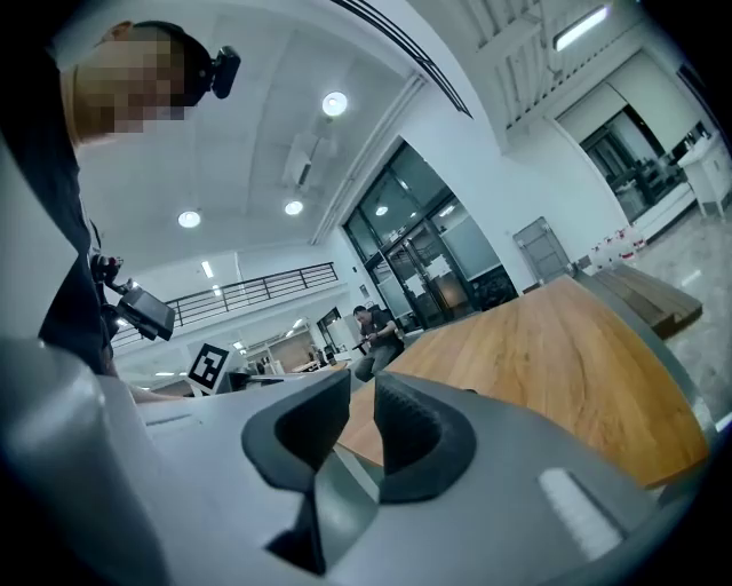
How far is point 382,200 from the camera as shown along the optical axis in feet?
14.646

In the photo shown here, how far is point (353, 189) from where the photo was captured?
4.487m

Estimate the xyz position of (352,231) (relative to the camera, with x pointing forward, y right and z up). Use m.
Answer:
(5.623, -0.351, 1.858)

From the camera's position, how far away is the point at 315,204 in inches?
205.78

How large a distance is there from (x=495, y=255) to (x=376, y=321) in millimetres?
2617

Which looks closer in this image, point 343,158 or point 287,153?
point 287,153

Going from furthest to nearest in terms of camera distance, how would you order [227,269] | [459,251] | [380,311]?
[227,269] → [459,251] → [380,311]

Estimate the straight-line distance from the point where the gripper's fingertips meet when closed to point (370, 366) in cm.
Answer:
199.3

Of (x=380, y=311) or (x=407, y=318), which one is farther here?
(x=407, y=318)

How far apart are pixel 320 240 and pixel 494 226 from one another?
17.772 ft

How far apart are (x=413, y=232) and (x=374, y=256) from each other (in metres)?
1.421

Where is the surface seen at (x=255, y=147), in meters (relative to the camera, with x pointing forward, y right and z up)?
(2.903, -2.444, 3.186)

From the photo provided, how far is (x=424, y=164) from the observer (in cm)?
328.2

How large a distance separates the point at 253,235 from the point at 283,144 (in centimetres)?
299.0

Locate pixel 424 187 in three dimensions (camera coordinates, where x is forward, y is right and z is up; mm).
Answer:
(3472, 1389, 2262)

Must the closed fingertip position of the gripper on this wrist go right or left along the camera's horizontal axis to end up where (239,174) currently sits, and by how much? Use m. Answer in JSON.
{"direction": "left", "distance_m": 3.029}

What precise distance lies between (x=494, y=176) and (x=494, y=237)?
1.027 m

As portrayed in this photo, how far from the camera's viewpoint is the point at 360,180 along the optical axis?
4.231 meters

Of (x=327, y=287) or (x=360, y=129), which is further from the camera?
(x=327, y=287)

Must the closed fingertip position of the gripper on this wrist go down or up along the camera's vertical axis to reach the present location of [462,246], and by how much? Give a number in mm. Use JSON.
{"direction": "up", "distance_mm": 896}

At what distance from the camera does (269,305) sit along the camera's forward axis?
4.361m

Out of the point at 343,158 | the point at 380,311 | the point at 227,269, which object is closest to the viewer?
the point at 380,311

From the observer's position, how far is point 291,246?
582.8 cm

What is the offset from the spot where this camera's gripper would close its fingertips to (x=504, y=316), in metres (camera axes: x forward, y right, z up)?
(0.554, 0.657, -0.081)

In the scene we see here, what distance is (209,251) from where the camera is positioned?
13.674ft

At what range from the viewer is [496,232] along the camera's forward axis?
7.988ft

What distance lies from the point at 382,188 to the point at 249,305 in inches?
188.39
